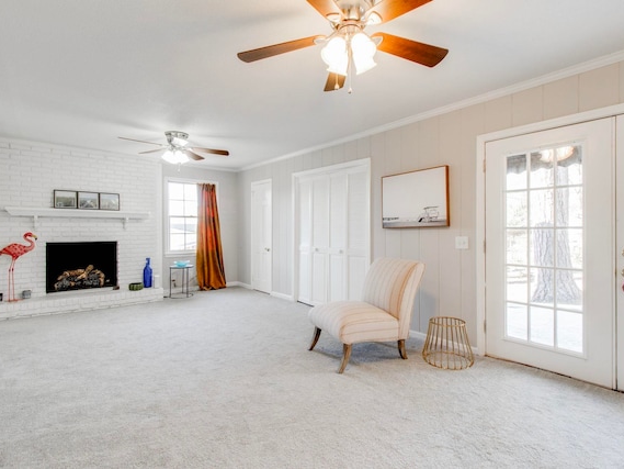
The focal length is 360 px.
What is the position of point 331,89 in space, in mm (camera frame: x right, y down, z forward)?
(132, -961, 2367)

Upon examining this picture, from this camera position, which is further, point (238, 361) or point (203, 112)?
point (203, 112)

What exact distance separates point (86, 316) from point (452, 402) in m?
4.68

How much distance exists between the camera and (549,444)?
6.41ft

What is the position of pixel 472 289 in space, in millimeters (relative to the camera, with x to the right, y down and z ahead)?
(1527, 523, 3398)

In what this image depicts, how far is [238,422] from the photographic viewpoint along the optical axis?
218 cm

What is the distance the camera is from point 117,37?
232cm

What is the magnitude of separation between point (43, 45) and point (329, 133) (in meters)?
3.00

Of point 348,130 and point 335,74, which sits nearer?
point 335,74

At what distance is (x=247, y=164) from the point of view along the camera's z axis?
6.75 m

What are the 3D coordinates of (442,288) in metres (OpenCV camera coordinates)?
(1.33, 0.55, 3.64)

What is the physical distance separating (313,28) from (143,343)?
3337mm

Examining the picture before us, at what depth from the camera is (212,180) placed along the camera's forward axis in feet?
23.1

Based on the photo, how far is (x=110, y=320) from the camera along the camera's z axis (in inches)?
183

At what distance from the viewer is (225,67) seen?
276 cm

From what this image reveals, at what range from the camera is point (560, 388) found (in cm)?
262

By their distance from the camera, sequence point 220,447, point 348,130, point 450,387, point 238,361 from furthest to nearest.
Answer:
point 348,130, point 238,361, point 450,387, point 220,447

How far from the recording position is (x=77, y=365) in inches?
122

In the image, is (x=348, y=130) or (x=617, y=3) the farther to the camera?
(x=348, y=130)

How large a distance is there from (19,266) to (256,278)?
11.8 feet

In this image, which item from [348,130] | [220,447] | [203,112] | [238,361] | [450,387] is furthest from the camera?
[348,130]

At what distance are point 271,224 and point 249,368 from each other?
3624 millimetres

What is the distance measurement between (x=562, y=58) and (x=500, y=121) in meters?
0.68
